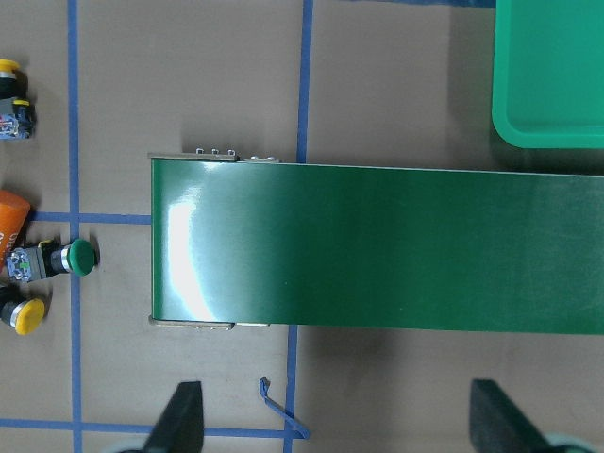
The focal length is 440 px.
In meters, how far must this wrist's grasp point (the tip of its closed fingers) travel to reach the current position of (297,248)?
0.24

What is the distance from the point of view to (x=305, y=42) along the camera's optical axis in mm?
450

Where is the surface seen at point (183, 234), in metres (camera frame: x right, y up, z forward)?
(-0.112, -0.008, 0.398)

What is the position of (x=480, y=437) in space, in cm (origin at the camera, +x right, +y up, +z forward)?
(5.5, -6.6, 13.7)

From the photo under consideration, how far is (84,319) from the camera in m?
0.48

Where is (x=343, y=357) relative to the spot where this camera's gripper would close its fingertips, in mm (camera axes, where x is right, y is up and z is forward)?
(29, -88, 326)

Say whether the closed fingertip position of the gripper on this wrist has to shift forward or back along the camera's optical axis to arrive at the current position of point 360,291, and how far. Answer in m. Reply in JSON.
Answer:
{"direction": "forward", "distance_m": 0.243}

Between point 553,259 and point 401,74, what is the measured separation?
0.770 feet

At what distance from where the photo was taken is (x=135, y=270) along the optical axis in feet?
1.56

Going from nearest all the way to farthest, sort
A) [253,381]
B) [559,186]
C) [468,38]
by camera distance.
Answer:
1. [559,186]
2. [468,38]
3. [253,381]

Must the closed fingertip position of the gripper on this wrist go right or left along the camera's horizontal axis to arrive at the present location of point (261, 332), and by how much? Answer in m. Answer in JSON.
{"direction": "left", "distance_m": 0.061}

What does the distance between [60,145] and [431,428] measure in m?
0.51

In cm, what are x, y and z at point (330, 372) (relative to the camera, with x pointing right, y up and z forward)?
(2.8, -16.4, 48.8)

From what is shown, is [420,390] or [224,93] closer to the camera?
[224,93]

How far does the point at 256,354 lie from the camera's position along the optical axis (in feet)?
1.59

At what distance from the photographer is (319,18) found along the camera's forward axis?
1.467 ft

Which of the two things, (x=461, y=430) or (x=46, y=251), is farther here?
(x=461, y=430)

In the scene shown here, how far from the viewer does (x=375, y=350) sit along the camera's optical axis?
48.6 cm

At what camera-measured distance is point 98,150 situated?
0.46m

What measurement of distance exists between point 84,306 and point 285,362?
0.756 feet

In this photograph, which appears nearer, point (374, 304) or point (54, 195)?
point (374, 304)

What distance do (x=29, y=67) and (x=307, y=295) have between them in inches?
14.60

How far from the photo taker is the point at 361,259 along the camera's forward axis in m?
0.40

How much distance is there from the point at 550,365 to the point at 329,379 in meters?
0.25

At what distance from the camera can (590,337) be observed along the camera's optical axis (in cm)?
48.7

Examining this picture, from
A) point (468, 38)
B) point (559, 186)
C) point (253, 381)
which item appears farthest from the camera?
point (253, 381)

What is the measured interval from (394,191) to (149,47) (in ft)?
0.95
